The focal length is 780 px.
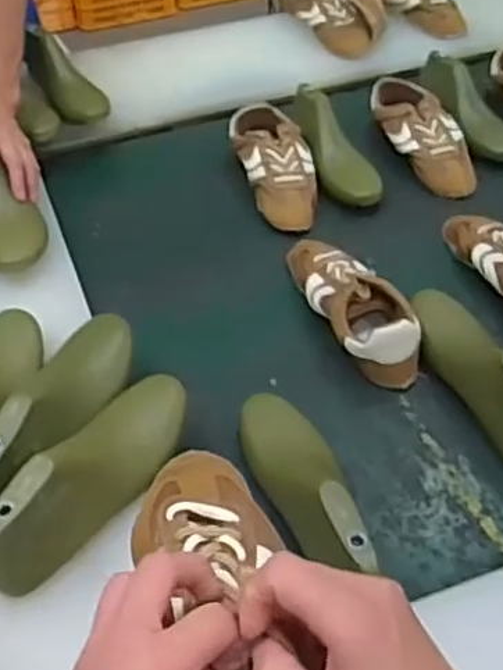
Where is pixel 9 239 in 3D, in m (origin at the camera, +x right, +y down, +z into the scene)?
(-0.301, -0.118, 0.959)

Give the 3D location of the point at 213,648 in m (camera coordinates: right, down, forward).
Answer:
(-0.016, 0.129, 0.326)

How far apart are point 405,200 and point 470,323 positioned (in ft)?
1.032

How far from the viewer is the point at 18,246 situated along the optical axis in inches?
37.67

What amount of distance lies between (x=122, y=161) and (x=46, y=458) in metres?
0.681

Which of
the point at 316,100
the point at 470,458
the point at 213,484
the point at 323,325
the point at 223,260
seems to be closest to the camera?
the point at 213,484

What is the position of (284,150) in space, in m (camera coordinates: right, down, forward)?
(0.046, -0.262, 1.111)

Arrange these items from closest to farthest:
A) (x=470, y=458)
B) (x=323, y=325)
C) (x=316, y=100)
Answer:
(x=470, y=458)
(x=323, y=325)
(x=316, y=100)

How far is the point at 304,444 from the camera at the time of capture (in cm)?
77.5

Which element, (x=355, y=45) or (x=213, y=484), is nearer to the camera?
(x=213, y=484)

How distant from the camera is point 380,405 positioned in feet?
2.842

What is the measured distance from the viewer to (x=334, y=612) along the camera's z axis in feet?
1.028

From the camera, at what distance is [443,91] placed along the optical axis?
1.265m

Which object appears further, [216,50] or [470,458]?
[216,50]

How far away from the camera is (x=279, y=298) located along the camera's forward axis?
97.9 centimetres

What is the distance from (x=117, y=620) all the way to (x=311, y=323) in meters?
0.640

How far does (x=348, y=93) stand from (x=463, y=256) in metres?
0.405

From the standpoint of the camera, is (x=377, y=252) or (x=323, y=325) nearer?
(x=323, y=325)

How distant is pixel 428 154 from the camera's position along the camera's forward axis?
1136 mm

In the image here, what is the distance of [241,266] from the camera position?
1.032m

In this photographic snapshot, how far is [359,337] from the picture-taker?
0.871 metres

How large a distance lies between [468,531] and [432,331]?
0.748 feet

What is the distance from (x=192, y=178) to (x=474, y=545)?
2.224 feet
